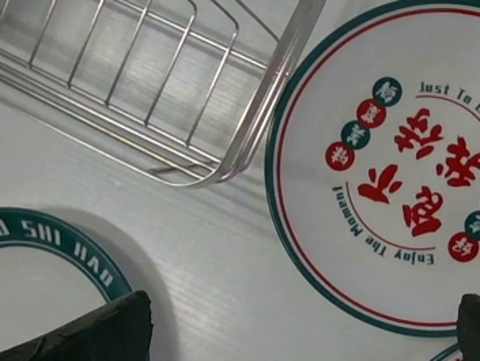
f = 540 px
[request] Determine the axial distance between the fingertips and the rack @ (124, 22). Tell me briefly.
[reply] 25.8 centimetres forward.
[request] Does the end effector need a leftward or rightward shift to align with the rack? Tell me briefly.
[reply] Left for the rack.
[request] How big is the gap between the gripper tips and the plate @ (438, 162)? Answer in a sentence.
[reply] The fingertips are 20.8 centimetres from the plate @ (438, 162).
